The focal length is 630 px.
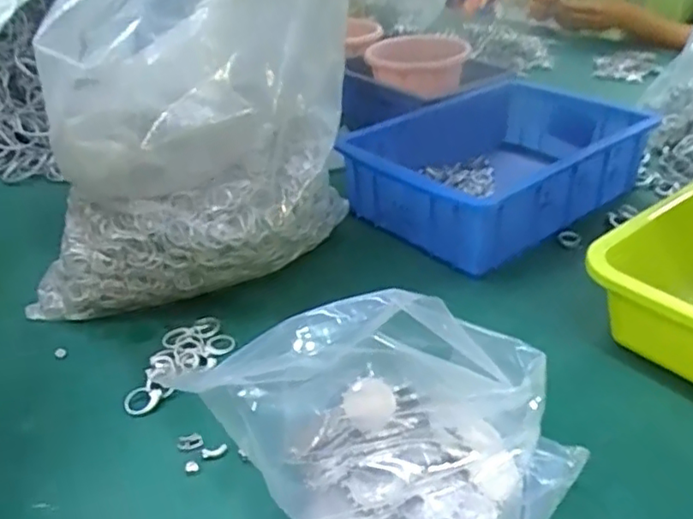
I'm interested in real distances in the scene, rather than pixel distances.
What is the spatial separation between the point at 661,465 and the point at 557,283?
0.683ft

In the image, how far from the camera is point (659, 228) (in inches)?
19.67

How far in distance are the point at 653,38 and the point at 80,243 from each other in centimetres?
117.9

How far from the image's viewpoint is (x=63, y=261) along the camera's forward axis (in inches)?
19.94

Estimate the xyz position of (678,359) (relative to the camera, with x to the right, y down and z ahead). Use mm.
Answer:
(227, 68, 427)

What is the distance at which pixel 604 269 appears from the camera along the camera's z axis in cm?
44.2

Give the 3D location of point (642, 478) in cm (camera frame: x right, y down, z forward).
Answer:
(17.8, 13.2, 37.8)

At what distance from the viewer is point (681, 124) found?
0.758 meters

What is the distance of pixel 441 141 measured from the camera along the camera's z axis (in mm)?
747

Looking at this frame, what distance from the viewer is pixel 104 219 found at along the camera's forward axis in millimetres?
478

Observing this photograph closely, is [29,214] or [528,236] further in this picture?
[29,214]

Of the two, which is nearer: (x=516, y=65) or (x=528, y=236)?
(x=528, y=236)

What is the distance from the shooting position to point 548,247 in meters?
0.609

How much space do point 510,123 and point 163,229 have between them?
1.630ft

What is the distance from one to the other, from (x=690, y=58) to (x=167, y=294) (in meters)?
0.694

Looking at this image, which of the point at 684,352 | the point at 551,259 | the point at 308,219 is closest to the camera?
the point at 684,352

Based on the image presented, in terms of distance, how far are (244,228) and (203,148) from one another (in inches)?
2.57

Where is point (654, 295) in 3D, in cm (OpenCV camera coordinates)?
(20.8, 2.4, 42.3)

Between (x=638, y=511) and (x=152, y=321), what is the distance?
14.93 inches

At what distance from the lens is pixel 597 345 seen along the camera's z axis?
483 mm

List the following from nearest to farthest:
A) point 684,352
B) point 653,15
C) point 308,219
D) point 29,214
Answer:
point 684,352 → point 308,219 → point 29,214 → point 653,15

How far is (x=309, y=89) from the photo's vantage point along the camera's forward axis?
1.648 ft
